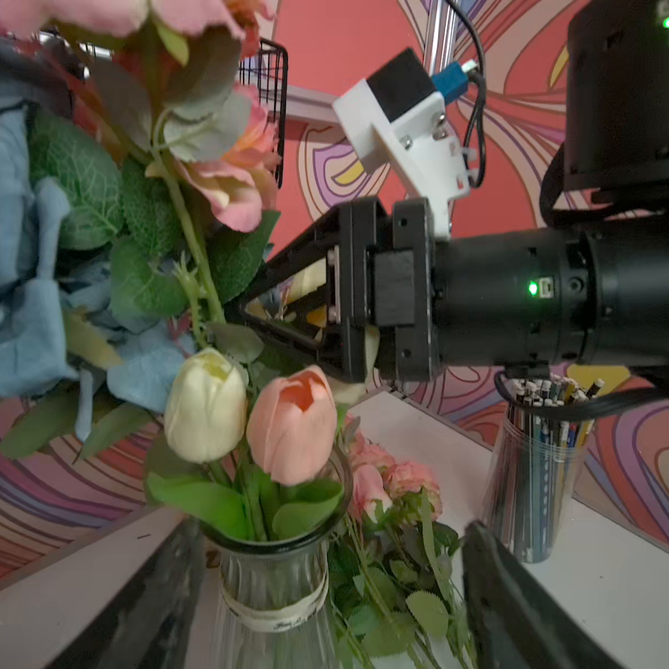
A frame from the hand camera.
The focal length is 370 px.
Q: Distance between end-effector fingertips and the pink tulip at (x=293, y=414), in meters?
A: 0.046 meters
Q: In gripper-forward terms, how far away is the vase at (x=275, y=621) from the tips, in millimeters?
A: 65 millimeters
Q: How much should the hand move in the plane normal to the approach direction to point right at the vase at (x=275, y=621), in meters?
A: 0.032 meters left and 0.163 meters down
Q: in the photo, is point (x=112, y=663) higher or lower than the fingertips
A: lower
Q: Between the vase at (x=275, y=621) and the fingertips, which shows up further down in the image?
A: the vase at (x=275, y=621)
